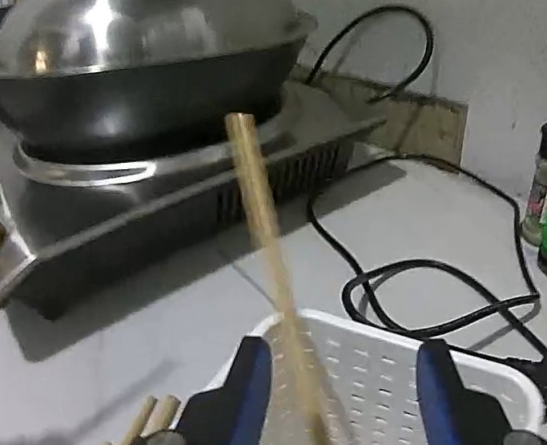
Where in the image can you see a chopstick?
[295, 353]

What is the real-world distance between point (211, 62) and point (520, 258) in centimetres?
29.2

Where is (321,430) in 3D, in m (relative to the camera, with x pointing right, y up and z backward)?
(0.015, -0.072, -0.160)

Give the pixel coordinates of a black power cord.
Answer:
[437,293]

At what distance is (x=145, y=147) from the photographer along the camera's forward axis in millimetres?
367

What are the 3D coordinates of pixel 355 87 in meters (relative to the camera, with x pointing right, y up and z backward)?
(0.099, 0.168, -0.589)

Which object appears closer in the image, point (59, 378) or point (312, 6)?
point (59, 378)

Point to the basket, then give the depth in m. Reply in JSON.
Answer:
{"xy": [381, 382], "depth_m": 0.173}

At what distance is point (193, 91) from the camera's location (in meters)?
0.34

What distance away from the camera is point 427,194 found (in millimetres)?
484

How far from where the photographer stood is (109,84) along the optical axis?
31.1 centimetres

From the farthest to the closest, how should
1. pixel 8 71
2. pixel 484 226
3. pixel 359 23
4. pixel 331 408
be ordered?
pixel 359 23, pixel 484 226, pixel 8 71, pixel 331 408

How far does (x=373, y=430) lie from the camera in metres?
0.19

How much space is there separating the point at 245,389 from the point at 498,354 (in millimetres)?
254

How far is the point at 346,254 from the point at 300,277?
0.140 ft

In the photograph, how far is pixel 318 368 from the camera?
0.19 meters

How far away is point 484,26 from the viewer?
17.19 inches

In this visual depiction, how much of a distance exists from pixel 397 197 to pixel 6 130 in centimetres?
44.7

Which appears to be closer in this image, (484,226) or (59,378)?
(59,378)

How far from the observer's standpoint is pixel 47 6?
13.88 inches
